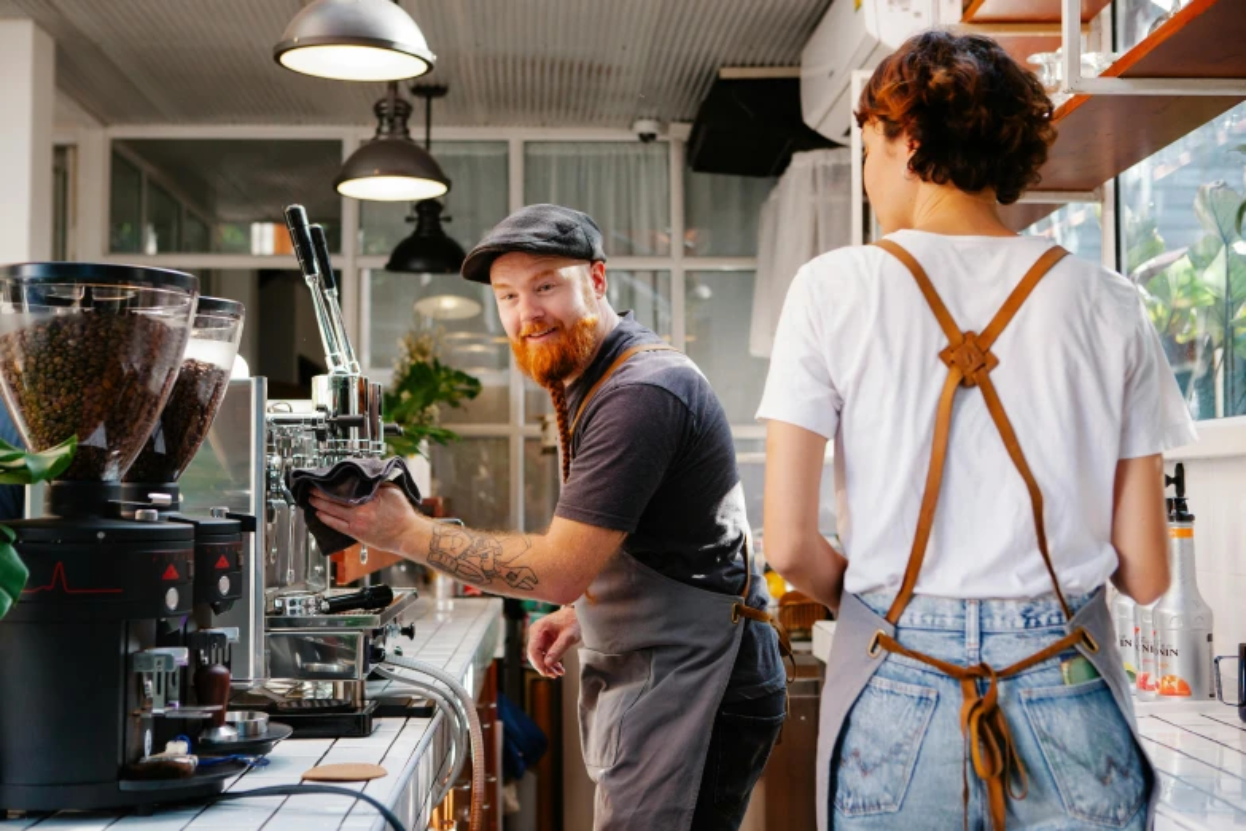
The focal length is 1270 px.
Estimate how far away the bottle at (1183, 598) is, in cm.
209.4
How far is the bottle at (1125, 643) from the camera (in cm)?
235.9
